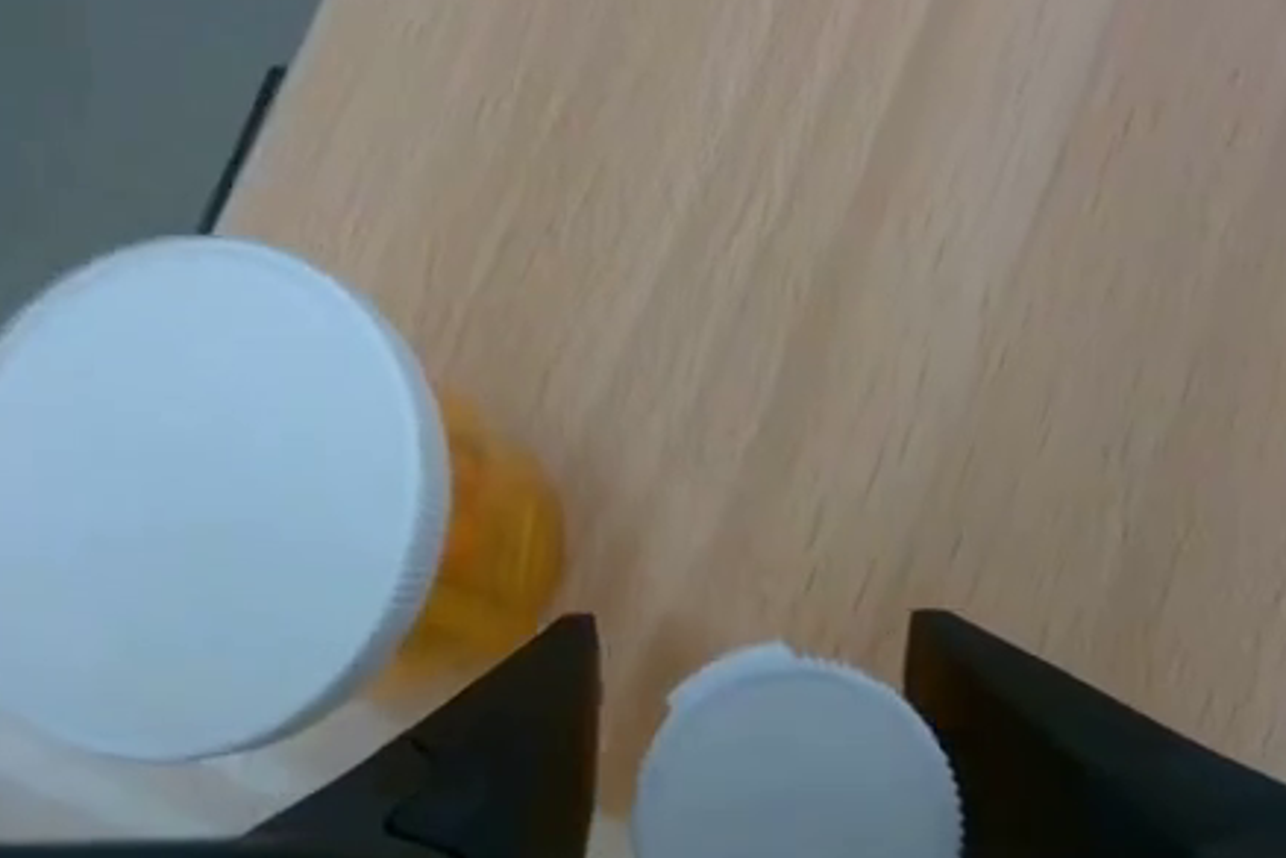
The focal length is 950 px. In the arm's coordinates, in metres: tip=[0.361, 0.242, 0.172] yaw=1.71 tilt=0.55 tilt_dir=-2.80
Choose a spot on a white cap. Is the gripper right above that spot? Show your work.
White cap: pixel (794, 818)
Going straight down, the gripper lands at: (752, 657)
Offset right in the picture: about 0.004 m
Offset up in the picture: about -0.013 m
Picture right, in the arm's axes = (cos(yaw), sin(yaw)) = (cos(1.71), sin(1.71)) = (-0.139, 0.990)
Picture up, in the arm's axes = (-sin(yaw), cos(yaw)) = (-0.990, -0.139)
Move = offset right * picture right + offset up * picture up = 0.004 * (-0.139, 0.990) + (-0.013) * (-0.990, -0.139) = (0.012, 0.006) m
Target = tip + move = (0.361, 0.242) + (0.012, 0.006) = (0.373, 0.248) m
Length of the move = sqrt(0.012^2 + 0.006^2) = 0.013 m
Lined up (within 0.02 m)? 0.013 < 0.02, so yes
